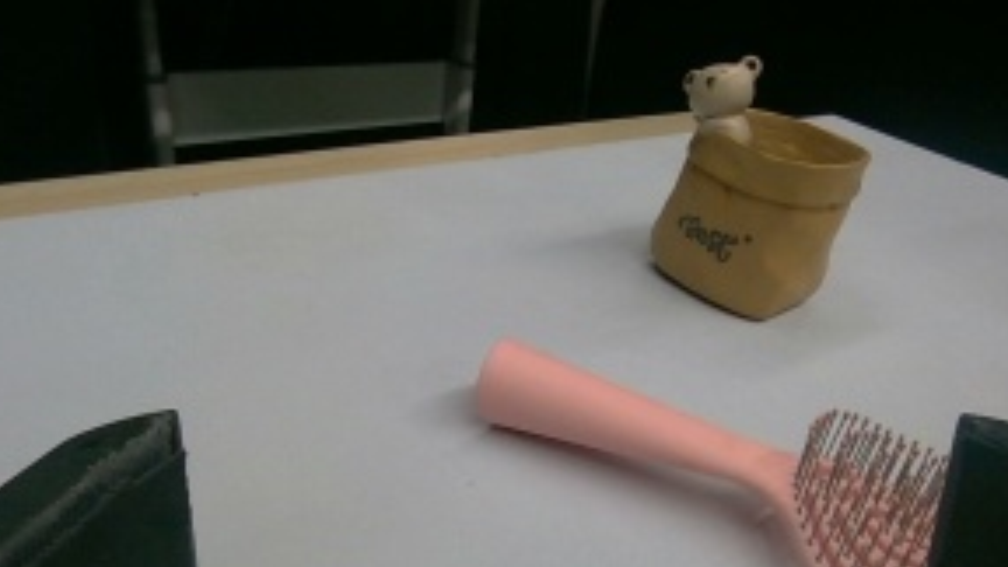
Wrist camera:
The brown sack-shaped pot @ x=747, y=222 measures 0.075 meters across.
The estimated distance from the pink handle @ x=547, y=397 to the brown sack-shaped pot @ x=747, y=222 is 0.147 meters.
